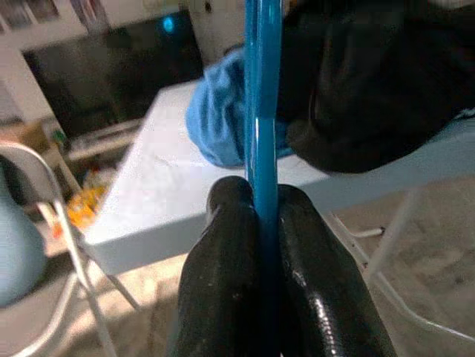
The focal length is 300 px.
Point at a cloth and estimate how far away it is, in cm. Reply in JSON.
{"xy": [215, 113], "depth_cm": 33.2}
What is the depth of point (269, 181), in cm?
7.6
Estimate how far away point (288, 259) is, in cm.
6.2
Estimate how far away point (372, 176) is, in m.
0.295
